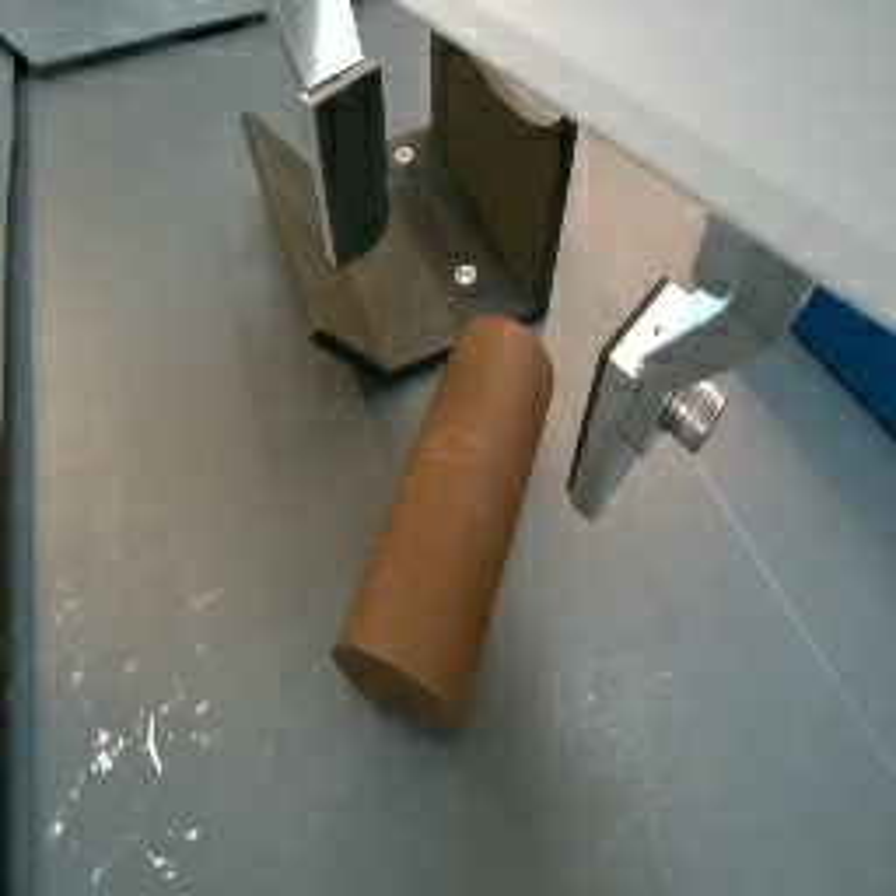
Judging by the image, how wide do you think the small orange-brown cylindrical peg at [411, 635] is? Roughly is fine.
The real width of the small orange-brown cylindrical peg at [411, 635] is roughly 4 cm.

